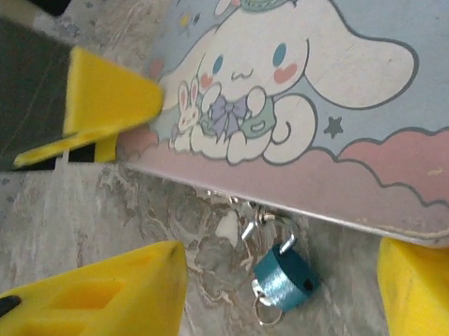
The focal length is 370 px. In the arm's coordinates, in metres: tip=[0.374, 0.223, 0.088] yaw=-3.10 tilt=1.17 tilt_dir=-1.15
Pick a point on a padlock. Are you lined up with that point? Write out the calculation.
Padlock: at (279, 281)
Going straight down, the gripper lands at: (282, 256)
Gap right in the image ≈ -0.045 m
Gap up in the image ≈ 0.005 m, ignoring height (the point only appears below the landing spot because of the viewpoint)
Image right, in the arm's axes = (cos(yaw), sin(yaw)) = (cos(-3.10), sin(-3.10)) = (-0.999, -0.042)
Image up, in the arm's axes = (-sin(yaw), cos(yaw)) = (0.042, -0.999)
Move = gap right × image right + gap up × image up = -0.045 × (-0.999, -0.042) + 0.005 × (0.042, -0.999) = (0.045, -0.003) m
Target = tip + move = (0.374, 0.223) + (0.045, -0.003) = (0.419, 0.220) m
Length of the move = √(0.045² + (-0.003)²) = 0.045 m
Lined up (within 0.02 m)? 0.045 ≥ 0.02, so no
